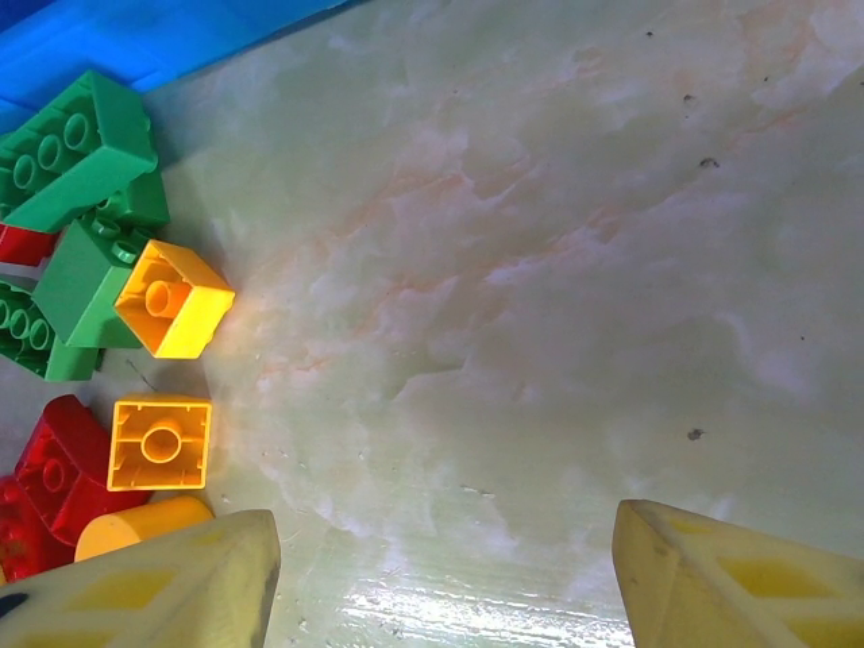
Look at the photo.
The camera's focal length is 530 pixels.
**Question:** How far ahead along the tool axis is the small red lego near <61, 471> from the TCP?
A. 17.6 cm B. 9.5 cm C. 5.1 cm
**Answer:** B

**Question:** Which way is the small red lego near <61, 471>, left or right of the gripper jaws?
A. left B. right
**Answer:** A

